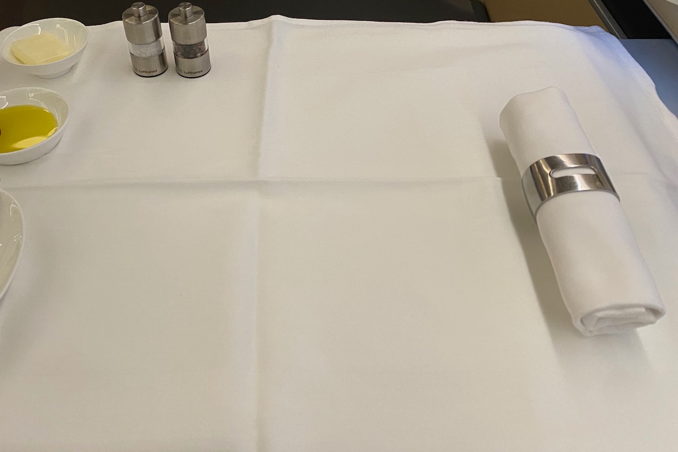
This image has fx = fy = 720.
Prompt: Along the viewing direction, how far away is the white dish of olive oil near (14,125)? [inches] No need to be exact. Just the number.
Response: 21

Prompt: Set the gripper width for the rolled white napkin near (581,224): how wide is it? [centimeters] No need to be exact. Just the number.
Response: 5

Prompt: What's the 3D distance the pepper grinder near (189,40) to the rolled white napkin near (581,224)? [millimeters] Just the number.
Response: 313

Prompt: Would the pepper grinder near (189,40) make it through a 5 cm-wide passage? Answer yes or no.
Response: yes

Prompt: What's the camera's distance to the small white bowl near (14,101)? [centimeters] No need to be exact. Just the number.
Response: 56

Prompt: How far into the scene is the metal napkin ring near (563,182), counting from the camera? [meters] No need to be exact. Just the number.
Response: 0.45

